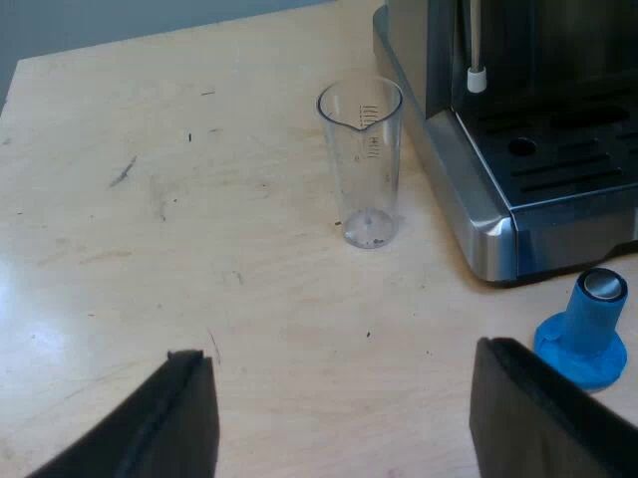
<question>Give the 3D distance separating the point at column 68, row 458 and the point at column 99, row 82. Roughly is fine. Tell me briefly.</question>
<answer>I get 25 inches.</answer>
<question>From the camera's point of view, is the point at column 67, row 332 more than 34 inches away?</question>
<answer>No</answer>
<question>How far away does the point at column 189, row 217 sit from the point where this was shot? Roughly is fine. Tell me briefly.</question>
<answer>The point at column 189, row 217 sits about 19 inches away.</answer>
<question>The point at column 498, row 218 — depth? Roughly is fine. Tell me briefly.</question>
<answer>I'd estimate 15 inches.</answer>
<question>What's the as-the-crow-flies distance from the point at column 411, row 328 to the point at column 189, row 217? Roughly is fine. Tell me briefly.</question>
<answer>Somewhere around 8 inches.</answer>
<question>What's the length of the vector from the point at column 347, row 418 to the point at column 67, row 332? Roughly is fine. Tell me briefly.</question>
<answer>Just about 8 inches.</answer>
